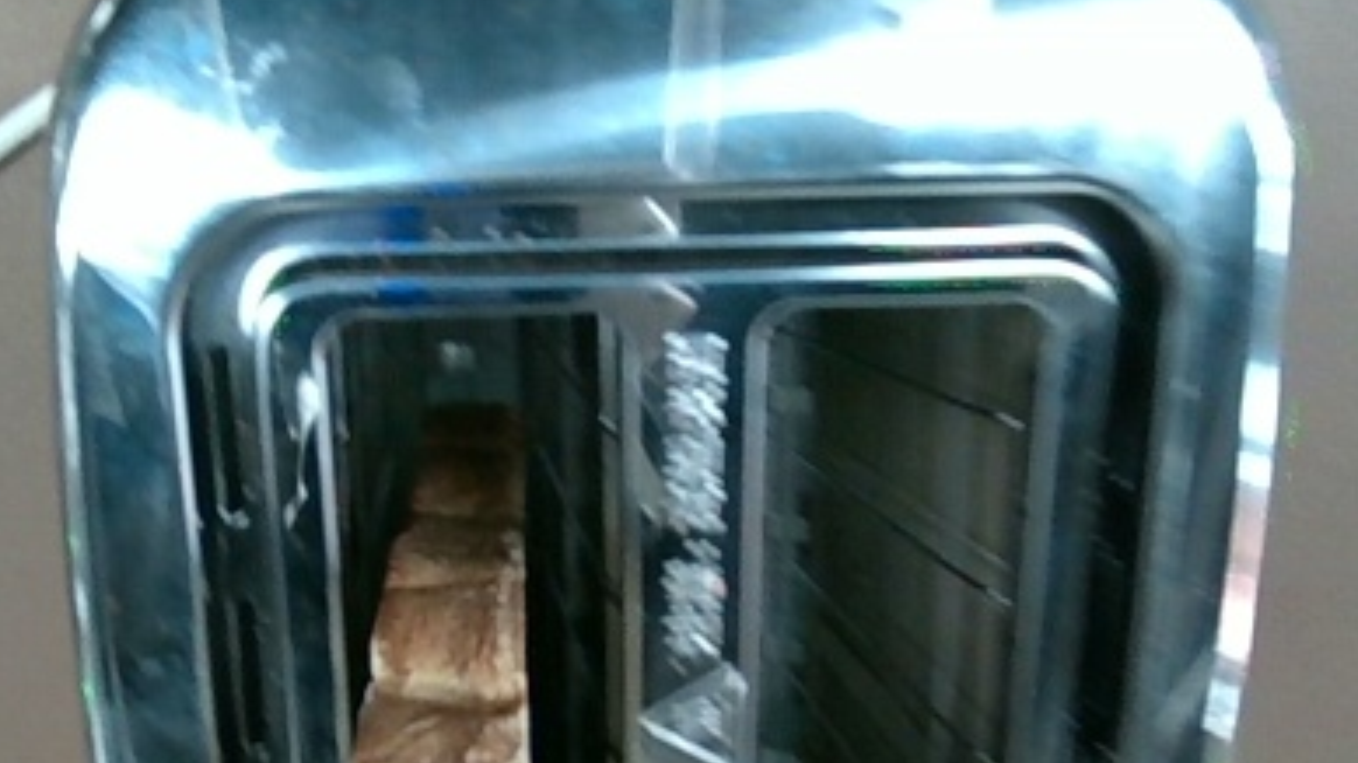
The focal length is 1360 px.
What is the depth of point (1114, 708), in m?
0.179
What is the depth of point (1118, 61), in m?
0.154
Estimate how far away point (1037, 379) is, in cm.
16.7
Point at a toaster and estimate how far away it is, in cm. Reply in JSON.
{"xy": [824, 155], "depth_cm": 15.4}
